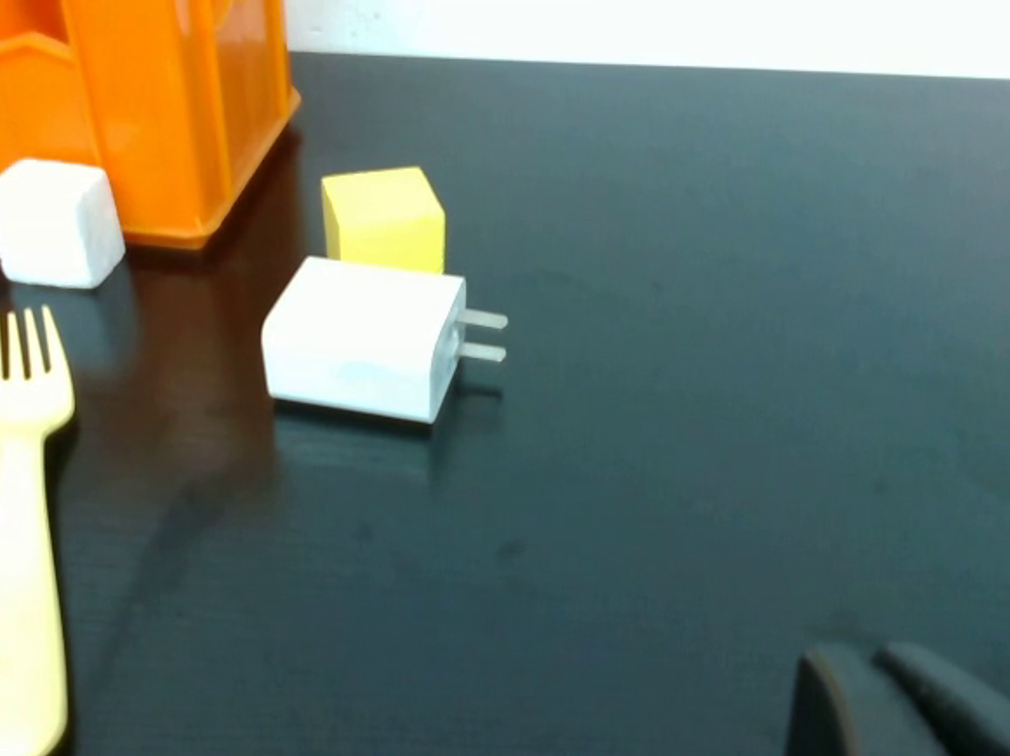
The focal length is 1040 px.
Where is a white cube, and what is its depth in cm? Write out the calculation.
Position in the image: (49, 209)
Edge pixels: (37, 159), (69, 288)
Apparent size = sqrt((69 - 37)**2 + (288 - 159)**2) = 133 px
Actual size ~ 5.4 cm
Depth = focal length * actual size / apparent size = 1040 * 5.4 / 133 = 42.2 cm
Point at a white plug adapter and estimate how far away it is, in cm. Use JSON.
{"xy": [358, 338], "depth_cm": 33.3}
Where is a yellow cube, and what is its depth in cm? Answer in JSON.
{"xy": [381, 216], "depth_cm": 37.9}
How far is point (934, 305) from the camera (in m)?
0.410
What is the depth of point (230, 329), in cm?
38.0
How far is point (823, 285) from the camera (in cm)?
41.8
